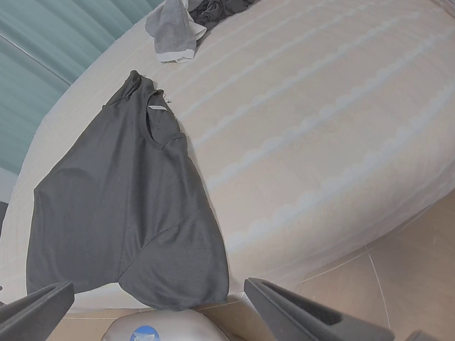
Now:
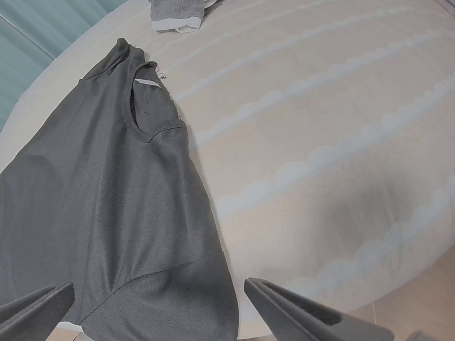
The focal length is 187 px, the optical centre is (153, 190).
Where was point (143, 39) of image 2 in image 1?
[150, 69]
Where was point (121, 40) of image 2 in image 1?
[133, 72]
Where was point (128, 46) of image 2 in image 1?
[139, 77]
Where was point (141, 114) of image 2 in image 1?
[154, 130]
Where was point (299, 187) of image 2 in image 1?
[256, 164]
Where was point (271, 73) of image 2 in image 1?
[241, 91]
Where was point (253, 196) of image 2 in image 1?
[228, 173]
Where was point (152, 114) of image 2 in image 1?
[162, 130]
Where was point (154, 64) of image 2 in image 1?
[161, 92]
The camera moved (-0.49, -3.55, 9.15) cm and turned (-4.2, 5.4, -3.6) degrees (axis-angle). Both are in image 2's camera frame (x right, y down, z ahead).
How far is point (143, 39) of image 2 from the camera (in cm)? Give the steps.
Same point in image 1: (150, 69)
Lens distortion: too large to triangulate
Depth by eye ≈ 35.4 cm
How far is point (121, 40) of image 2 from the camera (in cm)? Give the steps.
Same point in image 1: (133, 72)
Lens distortion: too large to triangulate
Depth by eye ≈ 32.4 cm
